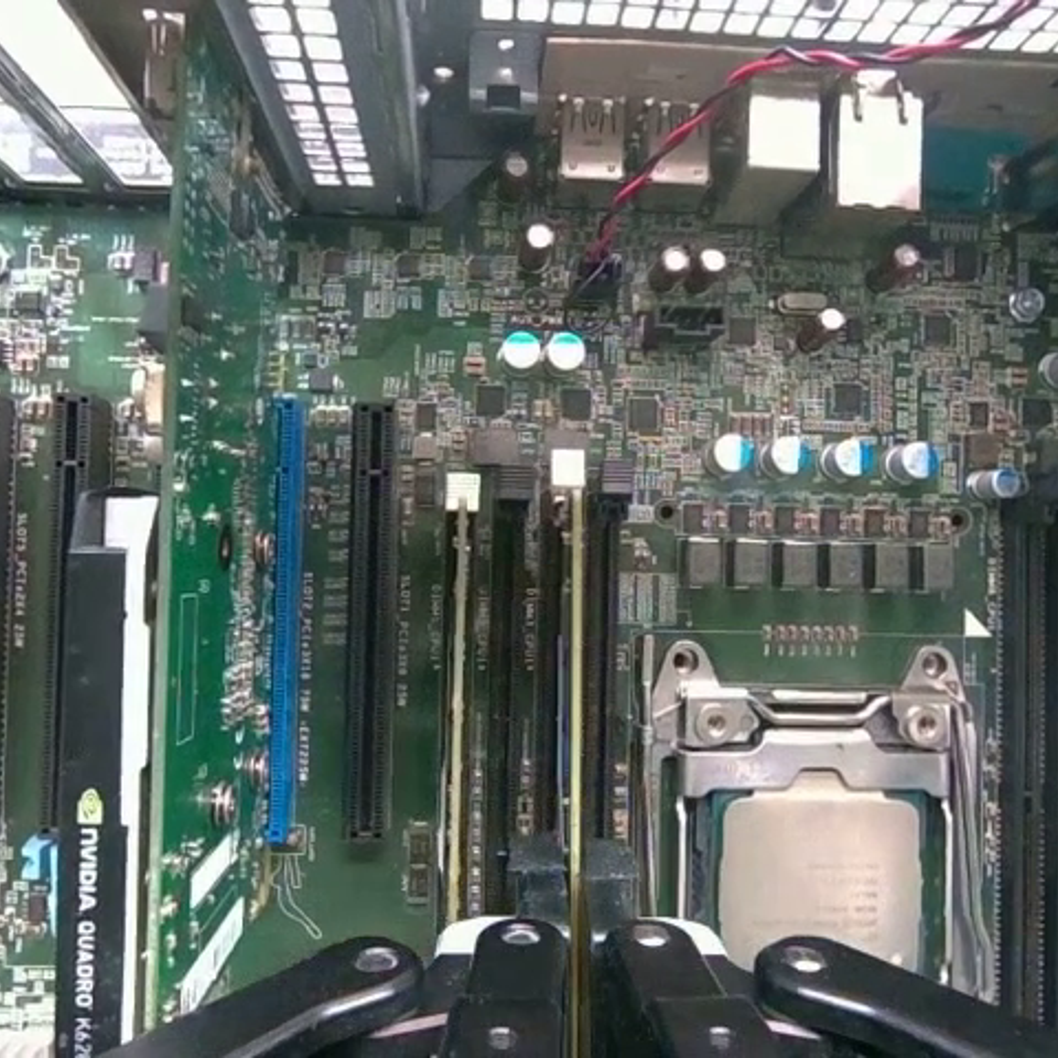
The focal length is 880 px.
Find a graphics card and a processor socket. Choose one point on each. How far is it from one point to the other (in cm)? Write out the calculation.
Graphics card: pixel (95, 728), depth ≈ 11.6 cm
Processor socket: pixel (814, 860), depth ≈ 18.3 cm
Gap in the image plane ≈ 12.7 cm
Depth gap = 18.3 - 11.6 = 6.7 cm
Total distance = sqrt(gap in the image plane^2 + depth gap^2) = sqrt(12.7^2 + 6.7^2) = 14.4 cm
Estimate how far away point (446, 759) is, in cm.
18.2
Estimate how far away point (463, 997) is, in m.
0.099
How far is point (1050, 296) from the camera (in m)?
0.198
